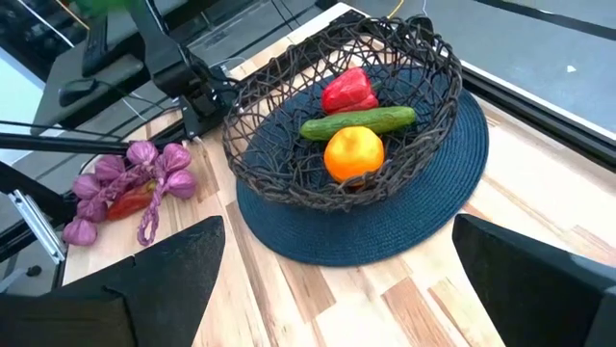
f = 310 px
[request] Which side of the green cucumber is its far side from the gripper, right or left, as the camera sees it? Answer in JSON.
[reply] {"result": "right"}
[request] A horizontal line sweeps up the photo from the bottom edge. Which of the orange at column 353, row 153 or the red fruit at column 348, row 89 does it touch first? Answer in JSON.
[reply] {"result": "the orange"}
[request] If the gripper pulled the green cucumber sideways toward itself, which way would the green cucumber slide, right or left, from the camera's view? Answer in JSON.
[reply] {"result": "left"}
